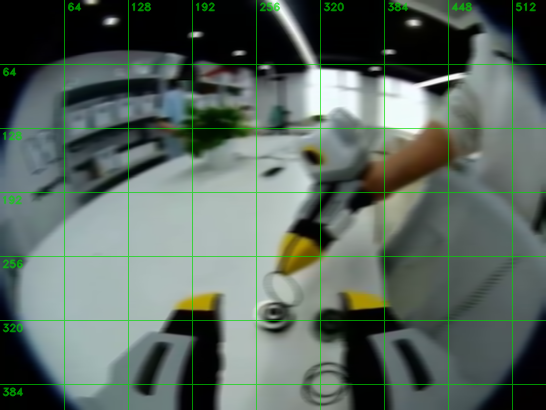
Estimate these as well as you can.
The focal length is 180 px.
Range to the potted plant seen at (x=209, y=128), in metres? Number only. 0.656
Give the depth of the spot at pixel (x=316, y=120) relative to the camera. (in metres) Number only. 3.562
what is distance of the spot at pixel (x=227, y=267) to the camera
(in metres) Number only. 0.276
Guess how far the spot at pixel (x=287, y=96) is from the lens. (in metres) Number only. 4.307
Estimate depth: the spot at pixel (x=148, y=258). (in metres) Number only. 0.281
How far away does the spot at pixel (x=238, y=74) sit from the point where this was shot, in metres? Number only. 3.318
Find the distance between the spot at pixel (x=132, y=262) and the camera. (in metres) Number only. 0.265
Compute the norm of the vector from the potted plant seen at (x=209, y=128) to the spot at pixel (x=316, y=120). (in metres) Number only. 3.510
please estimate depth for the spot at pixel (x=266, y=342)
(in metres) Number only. 0.169
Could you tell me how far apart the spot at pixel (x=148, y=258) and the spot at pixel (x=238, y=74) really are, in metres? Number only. 4.512
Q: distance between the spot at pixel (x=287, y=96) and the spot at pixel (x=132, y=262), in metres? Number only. 5.200
